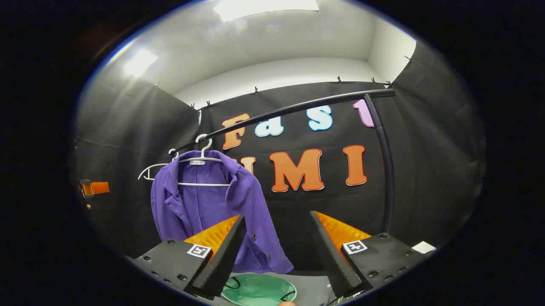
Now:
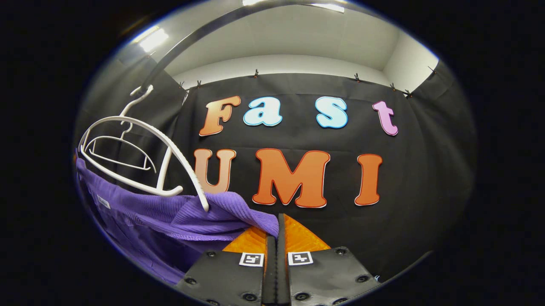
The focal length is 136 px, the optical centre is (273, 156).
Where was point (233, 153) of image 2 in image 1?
[253, 159]
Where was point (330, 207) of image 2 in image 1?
[327, 188]
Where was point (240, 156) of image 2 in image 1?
[258, 160]
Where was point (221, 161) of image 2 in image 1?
[245, 165]
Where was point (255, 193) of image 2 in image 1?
[273, 184]
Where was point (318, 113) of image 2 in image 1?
[309, 120]
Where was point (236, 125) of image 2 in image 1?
[251, 137]
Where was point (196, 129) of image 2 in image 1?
[219, 144]
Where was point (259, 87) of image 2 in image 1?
[261, 102]
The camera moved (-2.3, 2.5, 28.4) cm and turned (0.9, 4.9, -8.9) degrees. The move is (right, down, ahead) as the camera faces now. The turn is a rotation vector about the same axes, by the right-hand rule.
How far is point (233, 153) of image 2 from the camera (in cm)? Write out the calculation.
In image 1: (253, 159)
Lens distortion: small
Without the rotation = (253, 159) rotated by (-0.9, -4.9, 8.9) degrees = (241, 157)
Parallax in x = 241 - 233 = 8 px, too small to triangulate
Depth by eye ≈ 72.3 cm
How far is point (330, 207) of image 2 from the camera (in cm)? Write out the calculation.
In image 1: (327, 188)
Lens distortion: too large to triangulate
Depth by eye ≈ 55.7 cm
